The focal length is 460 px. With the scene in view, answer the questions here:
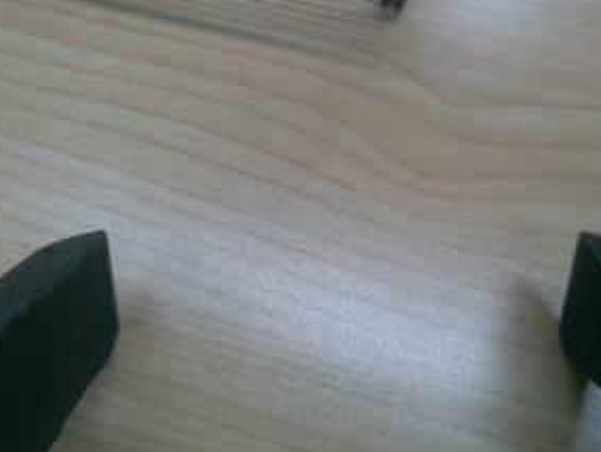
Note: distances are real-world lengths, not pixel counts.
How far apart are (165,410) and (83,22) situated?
11.5 centimetres

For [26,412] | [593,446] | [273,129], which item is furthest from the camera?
[273,129]

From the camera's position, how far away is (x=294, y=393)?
0.09 meters

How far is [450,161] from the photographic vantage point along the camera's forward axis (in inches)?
4.55

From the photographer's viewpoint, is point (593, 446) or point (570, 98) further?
point (570, 98)

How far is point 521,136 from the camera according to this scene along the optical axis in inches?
4.69

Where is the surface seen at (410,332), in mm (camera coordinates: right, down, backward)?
(23, 22, -97)

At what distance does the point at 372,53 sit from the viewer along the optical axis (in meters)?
0.13

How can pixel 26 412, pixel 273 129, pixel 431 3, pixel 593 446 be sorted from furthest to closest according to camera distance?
pixel 431 3
pixel 273 129
pixel 593 446
pixel 26 412

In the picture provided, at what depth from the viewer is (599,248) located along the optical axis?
75 millimetres

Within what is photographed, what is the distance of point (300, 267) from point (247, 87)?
5.4 cm

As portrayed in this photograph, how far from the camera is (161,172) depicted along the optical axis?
0.373ft

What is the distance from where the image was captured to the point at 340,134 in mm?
119

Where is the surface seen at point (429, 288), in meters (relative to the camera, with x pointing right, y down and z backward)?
(0.028, 0.014, -0.101)

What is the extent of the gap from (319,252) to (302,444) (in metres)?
0.04

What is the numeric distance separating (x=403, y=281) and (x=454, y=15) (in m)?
0.09

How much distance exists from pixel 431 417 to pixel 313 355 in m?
0.03

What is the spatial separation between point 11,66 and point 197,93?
0.182 ft

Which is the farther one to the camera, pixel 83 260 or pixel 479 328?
pixel 479 328

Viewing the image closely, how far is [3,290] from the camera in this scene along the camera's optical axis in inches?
2.50

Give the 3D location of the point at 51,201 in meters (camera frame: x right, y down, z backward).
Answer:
(-0.060, -0.006, -0.110)

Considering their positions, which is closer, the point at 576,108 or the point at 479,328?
the point at 479,328

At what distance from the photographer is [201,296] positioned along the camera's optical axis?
0.10m
